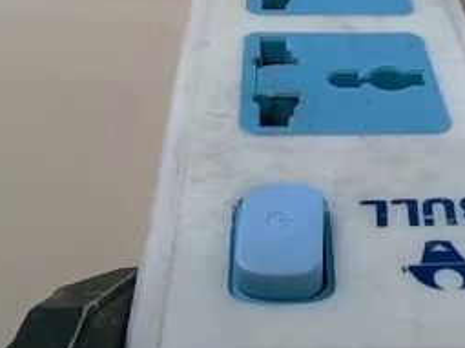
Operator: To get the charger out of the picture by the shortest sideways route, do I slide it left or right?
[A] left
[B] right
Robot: [B]
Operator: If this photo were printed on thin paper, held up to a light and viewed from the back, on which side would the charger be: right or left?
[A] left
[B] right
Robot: [A]
